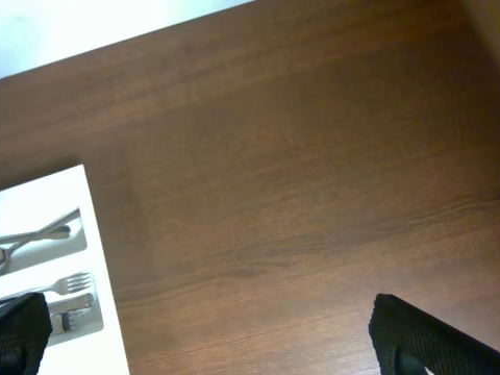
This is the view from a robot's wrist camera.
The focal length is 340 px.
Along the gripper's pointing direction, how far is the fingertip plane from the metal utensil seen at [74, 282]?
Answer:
29.8 cm
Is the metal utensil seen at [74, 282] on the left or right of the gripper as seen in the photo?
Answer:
left
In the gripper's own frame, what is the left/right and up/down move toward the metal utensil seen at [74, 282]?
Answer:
18.6 cm to the left, 24.6 cm down
